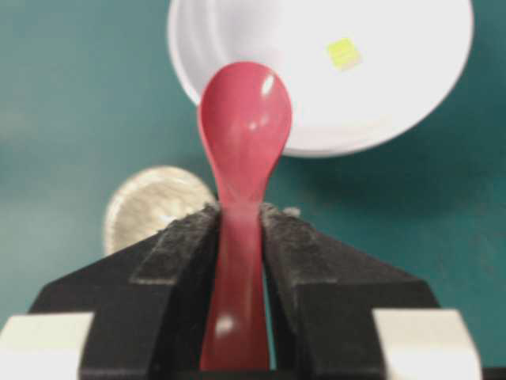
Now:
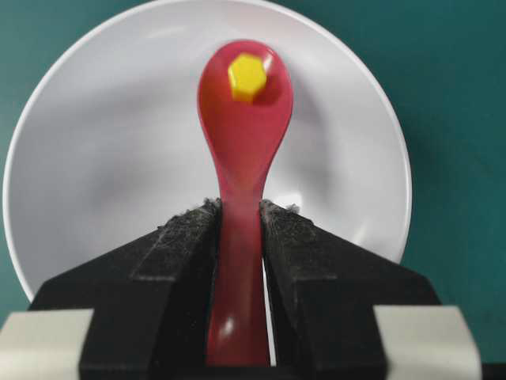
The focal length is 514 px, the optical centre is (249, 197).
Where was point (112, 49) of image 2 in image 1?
out of view
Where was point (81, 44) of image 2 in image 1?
out of view
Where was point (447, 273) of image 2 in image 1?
[498, 131]
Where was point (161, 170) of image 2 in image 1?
[269, 40]
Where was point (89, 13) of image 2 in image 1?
out of view
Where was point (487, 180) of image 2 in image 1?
out of view
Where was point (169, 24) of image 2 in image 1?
out of view
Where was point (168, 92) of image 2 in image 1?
out of view
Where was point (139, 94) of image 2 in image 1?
out of view
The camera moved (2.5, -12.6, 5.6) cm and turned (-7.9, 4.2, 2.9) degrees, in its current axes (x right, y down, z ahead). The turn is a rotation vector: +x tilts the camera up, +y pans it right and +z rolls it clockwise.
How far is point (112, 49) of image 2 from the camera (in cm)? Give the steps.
Same point in image 1: out of view, so can't triangulate
Depth by eye: about 20.4 cm
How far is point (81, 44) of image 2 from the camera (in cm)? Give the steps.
Same point in image 1: out of view, so can't triangulate
Depth by eye: about 19.5 cm
